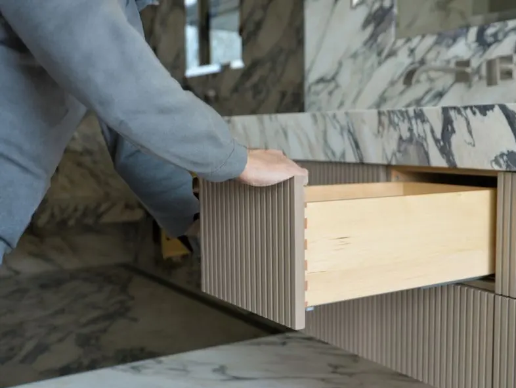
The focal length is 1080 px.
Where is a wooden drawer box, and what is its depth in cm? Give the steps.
Pixel: (339, 241)
Endpoints: (203, 252), (493, 231)
Apparent span = √((493 - 203)² + (252 - 231)²) = 291 px
Real span ≈ 54.4 cm
Distance from the camera = focal length × real span / apparent span = 1080 × 54.4 / 291 = 201.9 cm
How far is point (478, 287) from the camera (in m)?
2.19
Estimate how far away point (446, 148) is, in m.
2.19
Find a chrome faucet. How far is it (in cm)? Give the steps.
Pixel: (456, 70)
Endpoints: (404, 75), (471, 70)
Apparent span = √((471 - 404)² + (75 - 70)²) = 67 px
Real span ≈ 16.8 cm
Distance from the camera = focal length × real span / apparent span = 1080 × 16.8 / 67 = 270.8 cm
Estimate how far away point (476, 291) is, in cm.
218.5
